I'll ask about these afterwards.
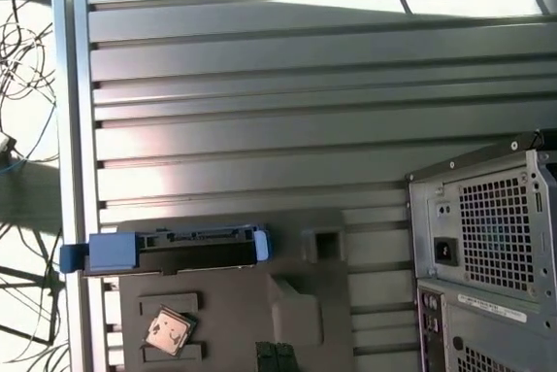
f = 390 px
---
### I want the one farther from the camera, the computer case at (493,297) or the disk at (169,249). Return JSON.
{"estimate": "computer case"}

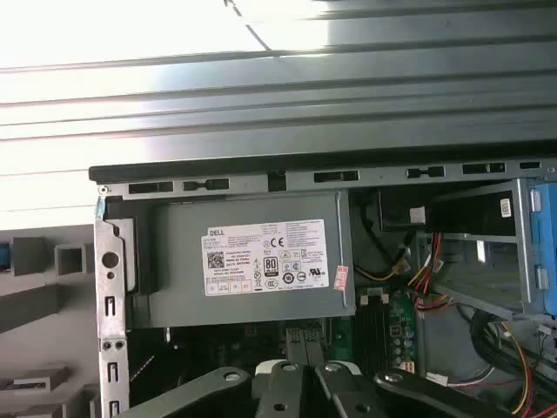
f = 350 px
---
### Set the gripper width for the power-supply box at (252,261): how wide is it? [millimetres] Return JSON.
{"estimate_mm": 77}

